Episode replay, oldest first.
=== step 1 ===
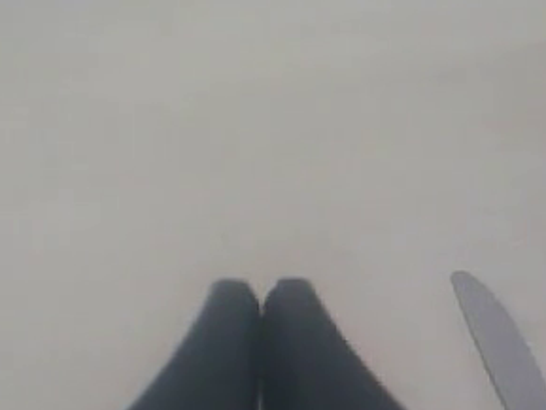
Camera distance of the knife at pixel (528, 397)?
It's roughly 32.9 centimeters from the lens.
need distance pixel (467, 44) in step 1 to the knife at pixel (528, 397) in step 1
Best guess: 24.7 centimeters.
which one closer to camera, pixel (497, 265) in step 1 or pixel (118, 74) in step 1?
Pixel (497, 265) in step 1 sits closer.
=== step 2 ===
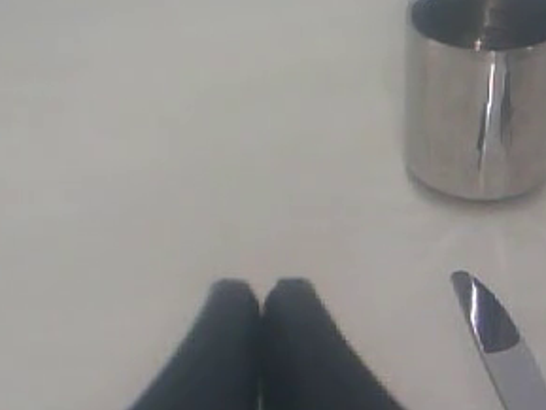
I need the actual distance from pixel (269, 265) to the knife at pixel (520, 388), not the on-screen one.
approx 11.6 centimeters
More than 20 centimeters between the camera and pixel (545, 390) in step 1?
Yes.
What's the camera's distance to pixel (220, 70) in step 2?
About 53.1 centimeters from the camera.
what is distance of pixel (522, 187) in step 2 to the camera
The depth is 41.3 centimeters.
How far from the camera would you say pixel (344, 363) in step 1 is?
Maybe 9.3 centimeters.
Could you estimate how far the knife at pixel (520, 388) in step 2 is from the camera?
Around 33.6 centimeters.
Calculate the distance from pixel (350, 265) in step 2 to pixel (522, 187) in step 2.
The distance is about 8.6 centimeters.
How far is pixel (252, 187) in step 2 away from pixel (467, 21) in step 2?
Approximately 12.9 centimeters.
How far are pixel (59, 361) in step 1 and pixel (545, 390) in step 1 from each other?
Close to 18.0 centimeters.
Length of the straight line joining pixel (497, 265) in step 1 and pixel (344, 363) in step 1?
It's about 30.3 centimeters.
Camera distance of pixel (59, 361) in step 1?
I'd say 36.8 centimeters.
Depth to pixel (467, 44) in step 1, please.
About 51.9 centimeters from the camera.
